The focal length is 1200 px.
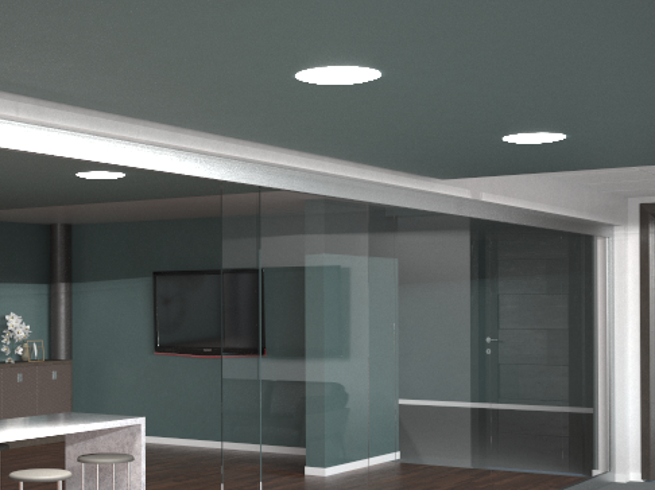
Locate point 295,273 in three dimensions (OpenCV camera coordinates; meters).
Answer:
(-0.14, 0.13, 5.38)

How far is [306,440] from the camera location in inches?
213

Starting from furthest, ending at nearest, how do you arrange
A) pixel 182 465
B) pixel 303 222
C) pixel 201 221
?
pixel 201 221 > pixel 182 465 > pixel 303 222

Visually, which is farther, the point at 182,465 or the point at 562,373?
the point at 182,465

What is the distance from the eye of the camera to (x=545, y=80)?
12.0 feet

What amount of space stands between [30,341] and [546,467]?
5.69 meters

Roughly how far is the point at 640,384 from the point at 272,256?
5.05 meters

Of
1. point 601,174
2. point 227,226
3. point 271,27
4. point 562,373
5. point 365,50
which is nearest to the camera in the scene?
point 271,27

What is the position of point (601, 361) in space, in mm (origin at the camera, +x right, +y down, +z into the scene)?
(2054, 881, 9161)

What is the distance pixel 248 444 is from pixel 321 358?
688 mm

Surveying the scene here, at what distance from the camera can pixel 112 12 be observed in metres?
2.71

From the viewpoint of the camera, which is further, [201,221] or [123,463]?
[201,221]

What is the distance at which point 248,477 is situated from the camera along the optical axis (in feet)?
16.4

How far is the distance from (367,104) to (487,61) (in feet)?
2.42

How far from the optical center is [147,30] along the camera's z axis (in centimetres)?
289

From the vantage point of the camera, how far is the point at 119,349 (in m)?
12.0

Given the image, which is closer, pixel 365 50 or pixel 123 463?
pixel 365 50

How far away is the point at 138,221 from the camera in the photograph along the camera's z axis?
39.2 ft

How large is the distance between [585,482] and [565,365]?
0.93 metres

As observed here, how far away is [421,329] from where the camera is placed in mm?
6477

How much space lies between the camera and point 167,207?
1038 centimetres

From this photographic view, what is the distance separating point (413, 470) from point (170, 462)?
438cm

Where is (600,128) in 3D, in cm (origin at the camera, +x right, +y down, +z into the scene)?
(103, -44, 466)
